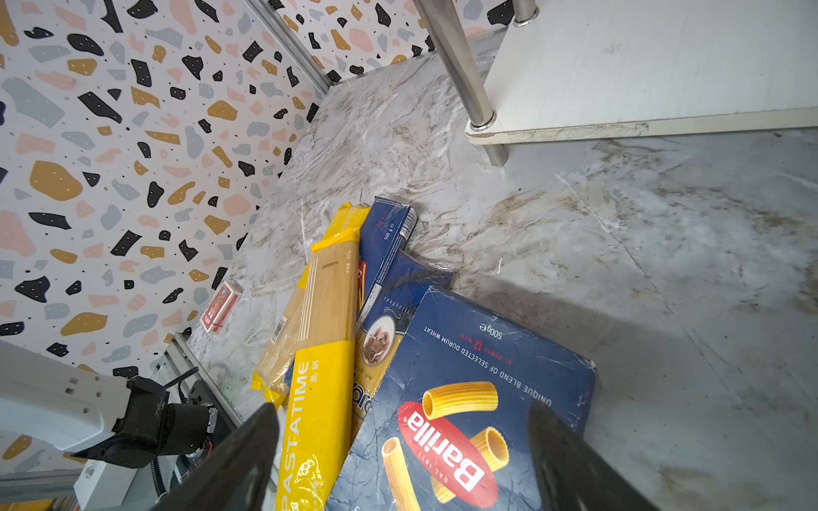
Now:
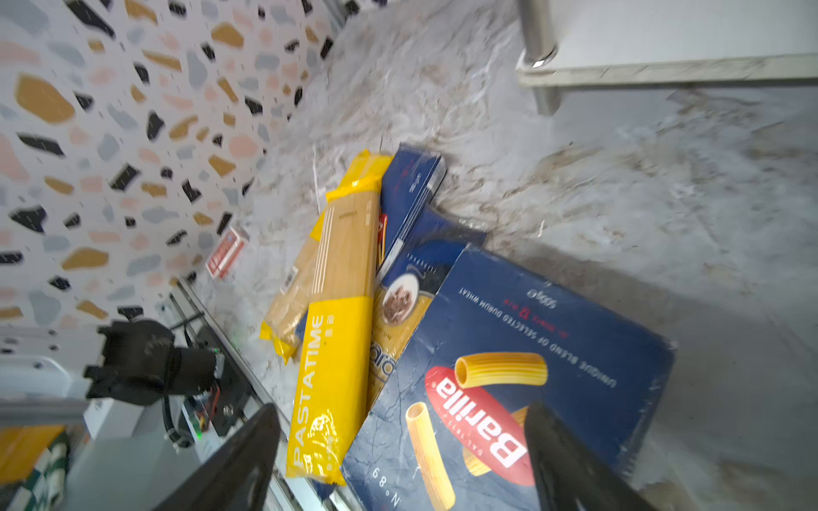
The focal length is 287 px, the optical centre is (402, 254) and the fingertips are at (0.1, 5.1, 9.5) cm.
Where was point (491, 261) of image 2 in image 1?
[449, 300]
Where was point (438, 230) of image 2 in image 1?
[410, 273]
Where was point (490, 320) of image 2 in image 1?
[451, 354]
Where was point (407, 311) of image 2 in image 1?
[385, 351]
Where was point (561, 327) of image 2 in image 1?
[507, 356]
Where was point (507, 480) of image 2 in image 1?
[469, 504]
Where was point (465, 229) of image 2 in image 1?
[433, 270]
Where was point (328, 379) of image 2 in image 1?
[313, 423]
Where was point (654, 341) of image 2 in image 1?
[578, 363]
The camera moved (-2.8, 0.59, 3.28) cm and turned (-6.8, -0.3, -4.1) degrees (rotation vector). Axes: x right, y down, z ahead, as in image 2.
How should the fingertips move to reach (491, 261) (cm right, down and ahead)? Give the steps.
In image 1: (449, 300)
Lens distortion: small
Corrected for the turn = (449, 300) rotated by (6.8, 0.3, 4.1) degrees = (448, 269)
Disparity in x = 448 - 491 = -43 px
Pixels from centre = 448 - 402 = 46 px
Depth = (focal length · move right - pixels from centre · move ahead) / disparity = (287 · (-2.8) - 46 · 3.28) / (-43) = (-803.6 - 150.88) / (-43) = -954.48 / (-43) = 22.2 cm
Right of the camera = (x - centre x) · depth / focal length = (491 - 402) · 22.2 / 287 = 6.9 cm
Down from the camera = (y - centre y) · depth / focal length = (261 - 254) · 22.2 / 287 = 0.5 cm
Offset = (right, down, depth) - fingertips = (6.9, 0.5, 22.2) - (0.1, 5.1, 9.5) = (6.8, -4.6, 12.7) cm
If I closed now, would that point be between the fingertips? no
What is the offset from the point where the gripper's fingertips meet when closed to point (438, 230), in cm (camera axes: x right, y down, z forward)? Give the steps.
In image 1: (410, 273)
Lens distortion: small
Corrected for the turn = (410, 273) rotated by (6.8, 0.3, 4.1) degrees = (411, 240)
Disparity in x = 411 - 438 = -27 px
Pixels from centre = 411 - 402 = 9 px
Depth = (focal length · move right - pixels from centre · move ahead) / disparity = (287 · (-2.8) - 9 · 3.28) / (-27) = (-803.6 - 29.52) / (-27) = -833.12 / (-27) = 30.9 cm
Right of the camera ≈ 3.9 cm
Down from the camera ≈ -2.4 cm
Offset = (right, down, depth) - fingertips = (3.9, -2.4, 30.9) - (0.1, 5.1, 9.5) = (3.8, -7.5, 21.4) cm
If I closed now, would that point be between the fingertips? no
